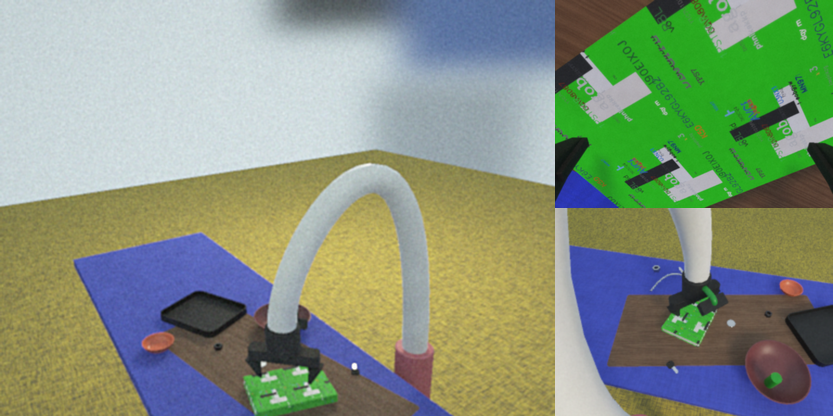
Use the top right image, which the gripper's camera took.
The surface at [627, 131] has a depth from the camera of 4.7 inches.
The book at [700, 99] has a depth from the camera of 4.3 inches.
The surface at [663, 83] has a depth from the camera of 4.2 inches.
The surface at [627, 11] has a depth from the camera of 4.2 inches.
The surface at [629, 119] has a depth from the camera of 4.6 inches.
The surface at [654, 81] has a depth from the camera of 4.2 inches.
